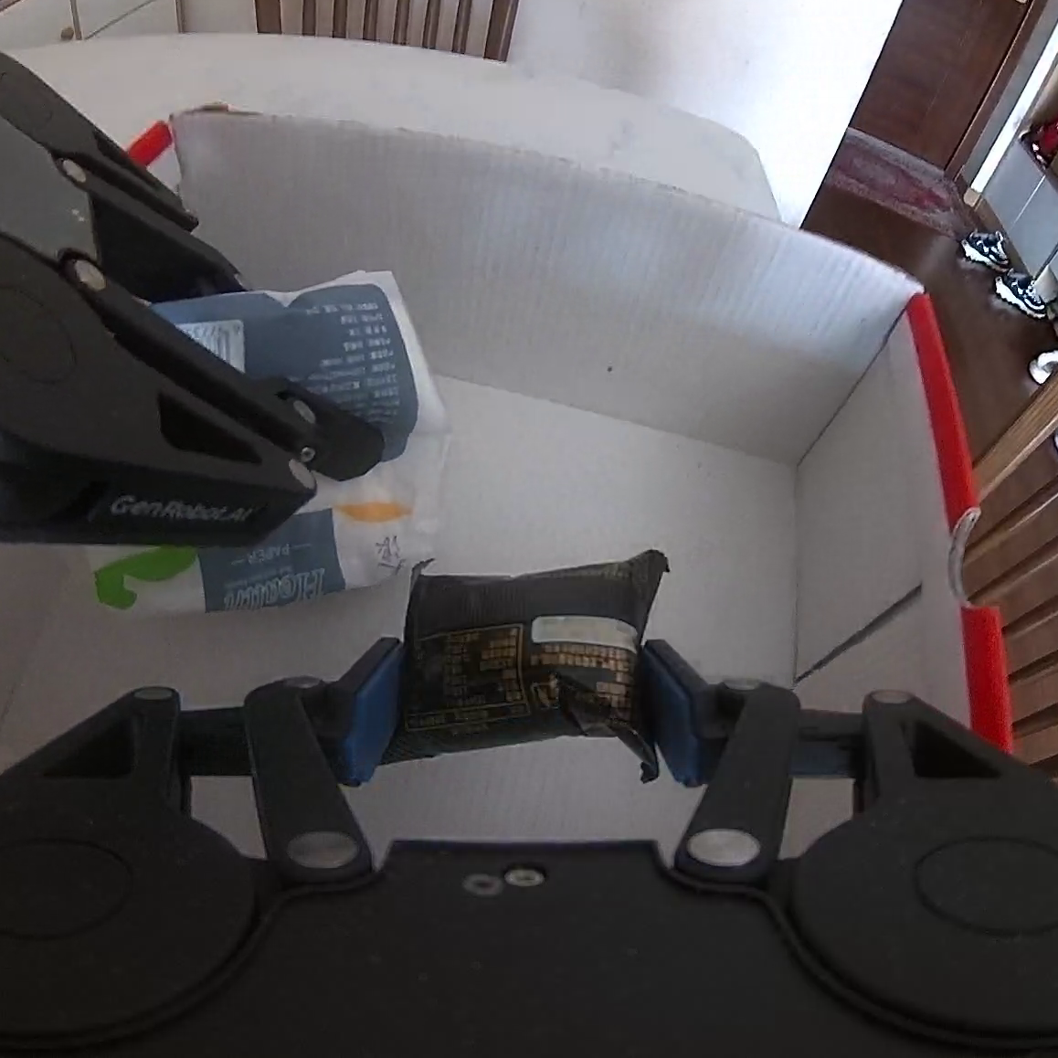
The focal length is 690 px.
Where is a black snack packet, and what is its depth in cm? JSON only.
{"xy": [507, 660], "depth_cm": 12.6}
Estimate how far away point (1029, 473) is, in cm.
141.3
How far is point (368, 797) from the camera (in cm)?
18.6
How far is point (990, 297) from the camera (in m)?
1.84
